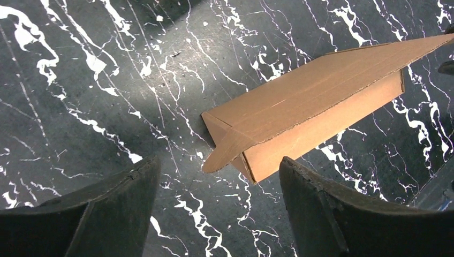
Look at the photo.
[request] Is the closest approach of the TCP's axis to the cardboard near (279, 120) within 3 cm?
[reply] No
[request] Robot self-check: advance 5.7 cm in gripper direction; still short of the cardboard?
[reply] No
